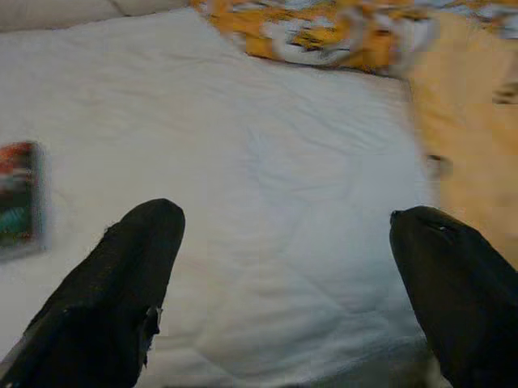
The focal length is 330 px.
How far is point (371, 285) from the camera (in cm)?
32.9
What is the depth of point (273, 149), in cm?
45.7
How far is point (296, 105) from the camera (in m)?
0.548
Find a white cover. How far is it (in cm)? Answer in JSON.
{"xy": [283, 162], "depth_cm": 43.4}
